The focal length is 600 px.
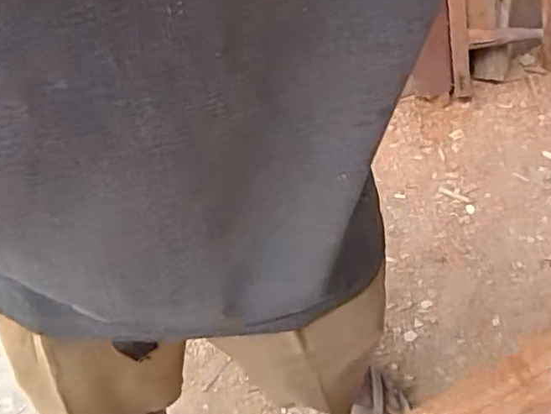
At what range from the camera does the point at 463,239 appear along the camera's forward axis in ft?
4.440

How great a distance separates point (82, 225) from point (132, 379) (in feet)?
1.345

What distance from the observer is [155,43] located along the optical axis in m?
0.208

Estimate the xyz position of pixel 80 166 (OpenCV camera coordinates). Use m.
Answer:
(-0.085, -0.018, 0.257)

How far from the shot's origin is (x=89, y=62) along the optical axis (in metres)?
0.208

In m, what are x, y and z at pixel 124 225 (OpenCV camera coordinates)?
(-0.077, 0.008, 0.305)

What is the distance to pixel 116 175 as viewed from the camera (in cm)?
26.8

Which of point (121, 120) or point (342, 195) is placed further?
point (342, 195)

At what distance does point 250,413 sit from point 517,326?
56.0cm

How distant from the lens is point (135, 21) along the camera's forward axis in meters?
0.197

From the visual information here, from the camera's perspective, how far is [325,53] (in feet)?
0.828

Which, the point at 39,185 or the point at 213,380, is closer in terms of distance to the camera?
the point at 39,185

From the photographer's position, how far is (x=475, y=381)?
0.378m

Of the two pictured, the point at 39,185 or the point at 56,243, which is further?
the point at 56,243

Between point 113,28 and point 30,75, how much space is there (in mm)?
37

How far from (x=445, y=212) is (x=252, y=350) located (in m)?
0.908

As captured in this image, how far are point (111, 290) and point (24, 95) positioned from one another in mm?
182

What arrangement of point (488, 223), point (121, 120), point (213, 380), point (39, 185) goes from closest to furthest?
point (121, 120), point (39, 185), point (213, 380), point (488, 223)

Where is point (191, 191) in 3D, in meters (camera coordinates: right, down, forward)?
(-0.042, -0.009, 0.294)

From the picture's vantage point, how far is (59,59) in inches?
8.05

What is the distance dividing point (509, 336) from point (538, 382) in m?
0.917

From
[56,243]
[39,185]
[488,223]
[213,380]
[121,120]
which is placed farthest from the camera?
[488,223]

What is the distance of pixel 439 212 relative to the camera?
139.1 centimetres
